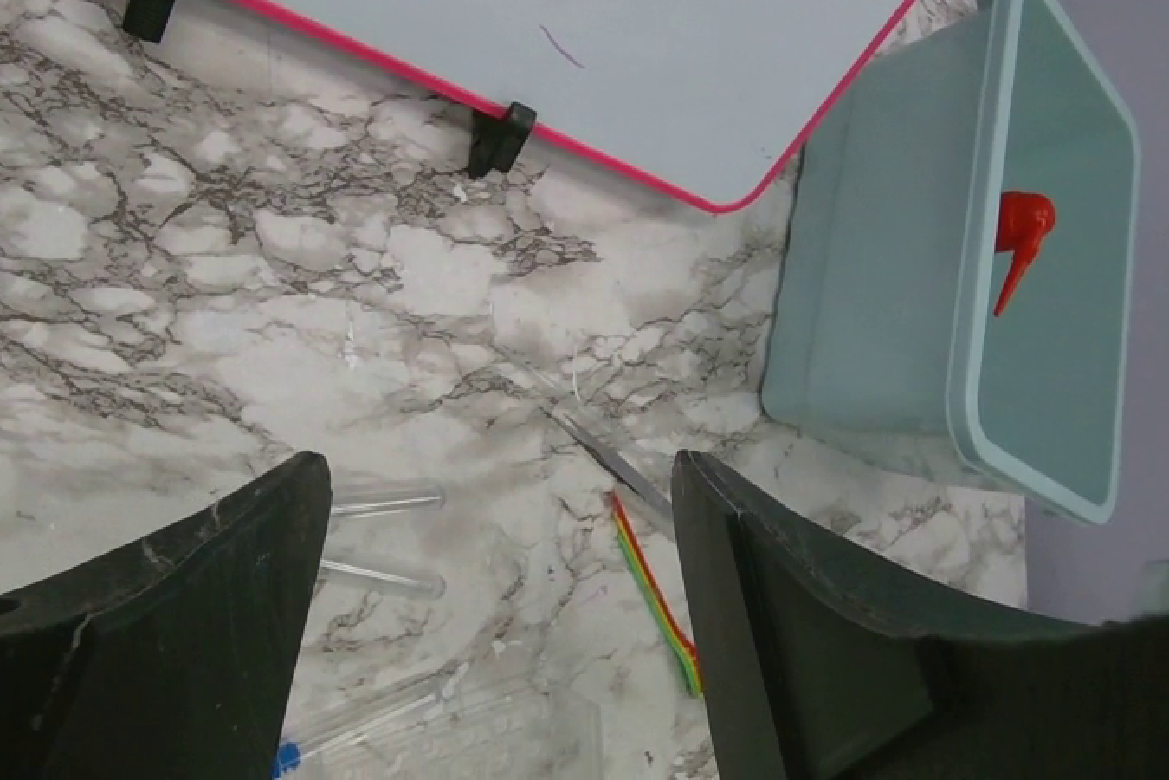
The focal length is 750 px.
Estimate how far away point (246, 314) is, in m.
0.304
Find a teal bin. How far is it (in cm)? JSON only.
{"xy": [963, 397], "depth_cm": 36.2}
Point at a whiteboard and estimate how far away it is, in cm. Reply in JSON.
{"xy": [678, 52], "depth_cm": 34.9}
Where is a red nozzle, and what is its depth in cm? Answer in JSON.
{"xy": [1026, 217], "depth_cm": 41.1}
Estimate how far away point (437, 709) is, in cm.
34.9
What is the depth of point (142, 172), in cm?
28.2
